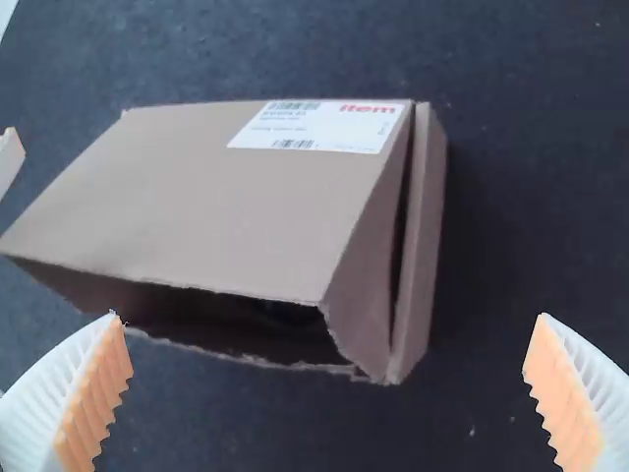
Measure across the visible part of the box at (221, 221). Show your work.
Physical span: about 13.4 cm
Endpoints: (206, 351), (235, 102)
Span in the image = sqrt((235 - 206)^2 + (351 - 102)^2) = 251 px
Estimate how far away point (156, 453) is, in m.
0.385
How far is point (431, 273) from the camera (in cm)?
29.8
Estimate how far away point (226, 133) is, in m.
0.252
